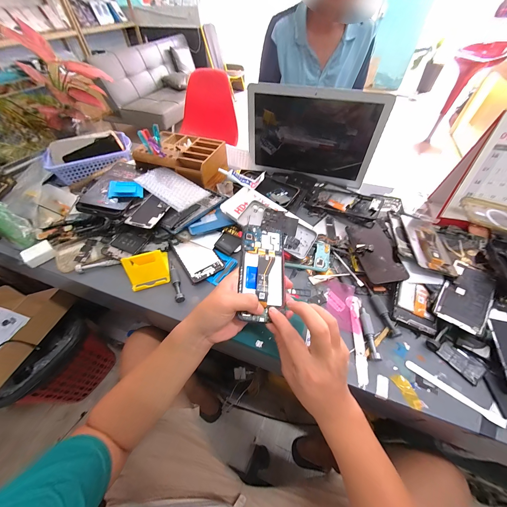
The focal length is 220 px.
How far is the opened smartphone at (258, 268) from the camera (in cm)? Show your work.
Edge pixels: (261, 227), (260, 323)
Real span parallel to the image plane ~ 15.2 cm
Span in the image = sqrt((261 - 260)**2 + (323 - 227)**2) = 96 px
Distance = focal length * real span / span in the image = 220 * 15.2 / 96 = 34.8 cm
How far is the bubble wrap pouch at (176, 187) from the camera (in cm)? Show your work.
Edge pixels: (134, 178), (209, 193)
Real span parallel to the image plane ~ 18.7 cm
Span in the image = sqrt((209 - 134)**2 + (193 - 178)**2) = 76 px
Distance = focal length * real span / span in the image = 220 * 18.7 / 76 = 54.1 cm
